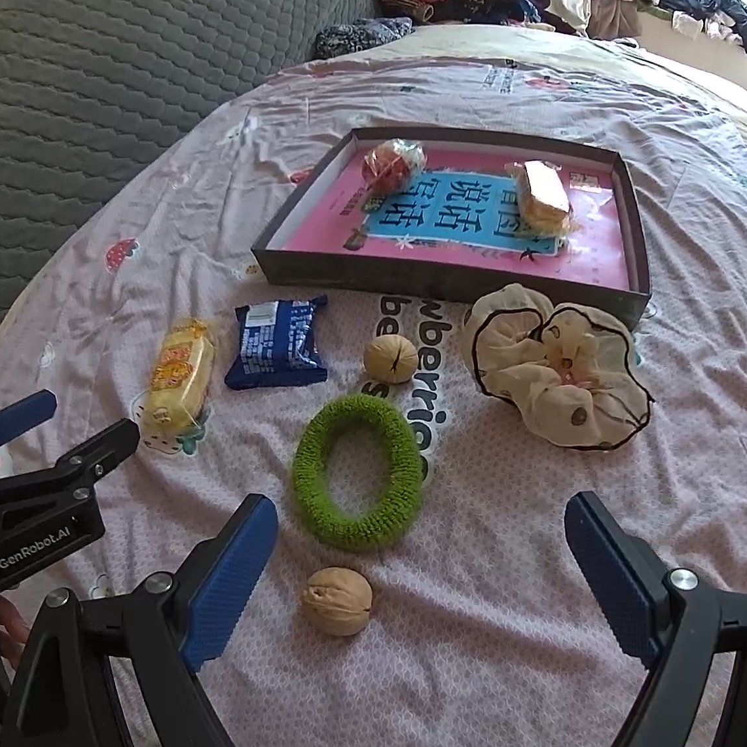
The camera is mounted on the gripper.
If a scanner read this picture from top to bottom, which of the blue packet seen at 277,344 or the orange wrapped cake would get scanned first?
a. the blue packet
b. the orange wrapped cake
b
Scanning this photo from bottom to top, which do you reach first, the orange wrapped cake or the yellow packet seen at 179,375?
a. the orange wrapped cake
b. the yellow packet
b
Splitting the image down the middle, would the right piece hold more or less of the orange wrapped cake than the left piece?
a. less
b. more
b
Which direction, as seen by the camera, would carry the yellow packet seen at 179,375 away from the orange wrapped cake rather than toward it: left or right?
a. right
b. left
b
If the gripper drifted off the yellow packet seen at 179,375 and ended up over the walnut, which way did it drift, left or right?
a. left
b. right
b
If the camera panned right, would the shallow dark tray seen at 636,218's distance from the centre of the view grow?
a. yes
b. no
b
